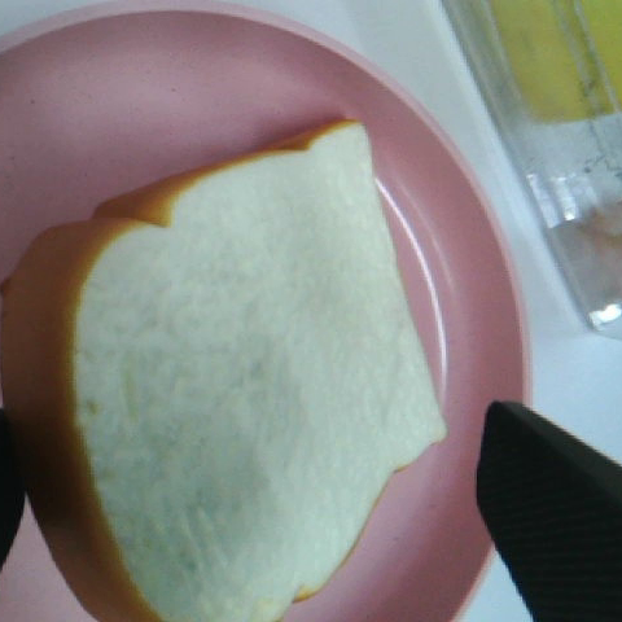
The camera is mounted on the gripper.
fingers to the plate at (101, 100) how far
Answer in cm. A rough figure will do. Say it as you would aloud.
Eleven centimetres
